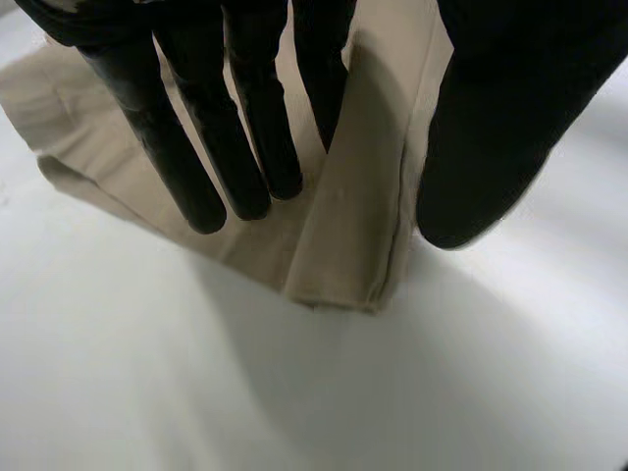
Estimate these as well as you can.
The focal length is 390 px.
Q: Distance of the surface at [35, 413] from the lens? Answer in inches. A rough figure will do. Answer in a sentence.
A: The distance from the camera to the surface at [35, 413] is 7 in.
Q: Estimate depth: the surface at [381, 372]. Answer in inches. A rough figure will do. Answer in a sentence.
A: The estimated depth of the surface at [381, 372] from the camera is 6 in.
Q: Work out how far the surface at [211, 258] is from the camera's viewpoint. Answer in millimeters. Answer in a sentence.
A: The z-distance from the camera to the surface at [211, 258] is 188 mm.
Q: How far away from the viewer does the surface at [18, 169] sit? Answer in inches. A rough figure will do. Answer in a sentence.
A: The camera is separated from the surface at [18, 169] by 11 in.
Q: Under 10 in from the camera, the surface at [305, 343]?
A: Yes
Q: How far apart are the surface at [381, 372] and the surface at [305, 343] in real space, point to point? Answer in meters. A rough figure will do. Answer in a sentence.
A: Going straight from the surface at [381, 372] to the surface at [305, 343] covers 0.03 m.
